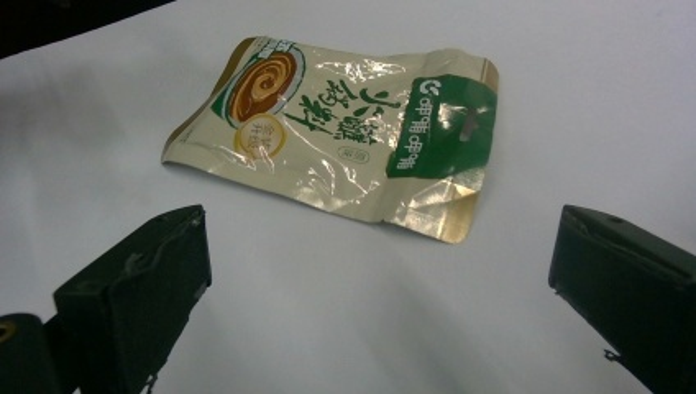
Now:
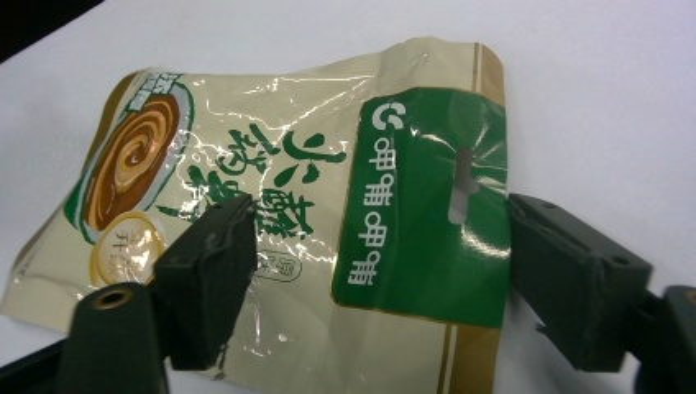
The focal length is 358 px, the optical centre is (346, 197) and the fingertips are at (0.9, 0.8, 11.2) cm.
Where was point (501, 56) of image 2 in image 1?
[498, 68]
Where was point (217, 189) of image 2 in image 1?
[318, 111]
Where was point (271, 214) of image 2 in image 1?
[351, 130]
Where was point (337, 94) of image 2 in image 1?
[397, 71]
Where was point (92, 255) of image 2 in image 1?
[236, 134]
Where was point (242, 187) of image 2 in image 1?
[333, 113]
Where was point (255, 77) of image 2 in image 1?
[344, 53]
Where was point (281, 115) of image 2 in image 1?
[360, 78]
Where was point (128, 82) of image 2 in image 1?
[250, 42]
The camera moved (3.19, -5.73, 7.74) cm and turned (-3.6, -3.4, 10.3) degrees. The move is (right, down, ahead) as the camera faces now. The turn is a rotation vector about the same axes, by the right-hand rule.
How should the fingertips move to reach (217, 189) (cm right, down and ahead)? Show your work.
In image 1: (318, 111)
Lens distortion: small
Corrected for the turn = (318, 111) rotated by (3.6, 3.4, -10.3) degrees = (322, 92)
Disparity in x = 322 - 217 = 105 px
Pixels from centre = 322 - 346 = -24 px
Depth = (focal length * move right - pixels from centre * move ahead) / disparity = (358 * 3.19 - (-24) * 7.74) / 105 = (1142.02 - (-185.76)) / 105 = 1327.78 / 105 = 12.6 cm
Right of the camera = (x - centre x) * depth / focal length = (217 - 346) * 12.6 / 358 = -4.5 cm
Down from the camera = (y - centre y) * depth / focal length = (189 - 197) * 12.6 / 358 = -0.3 cm
From the fingertips = (right, down, depth) - fingertips = (-4.5, -0.3, 12.6) - (0.9, 0.8, 11.2) = (-5.4, -1.1, 1.4) cm
Between the fingers? no
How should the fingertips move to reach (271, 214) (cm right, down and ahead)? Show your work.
In image 1: (351, 130)
Lens distortion: small
Corrected for the turn = (351, 130) rotated by (3.6, 3.4, -10.3) degrees = (358, 105)
Disparity in y = 105 - 214 = -109 px
Pixels from centre = 105 - 197 = -92 px
Depth = (focal length * move down - pixels from centre * move ahead) / disparity = (358 * (-5.73) - (-92) * 7.74) / (-109) = (-2051.34 - (-712.08)) / (-109) = -1339.26 / (-109) = 12.3 cm
Right of the camera = (x - centre x) * depth / focal length = (271 - 346) * 12.3 / 358 = -2.6 cm
Down from the camera = (y - centre y) * depth / focal length = (214 - 197) * 12.3 / 358 = 0.6 cm
From the fingertips = (right, down, depth) - fingertips = (-2.6, 0.6, 12.3) - (0.9, 0.8, 11.2) = (-3.5, -0.2, 1.1) cm
Between the fingers? maybe
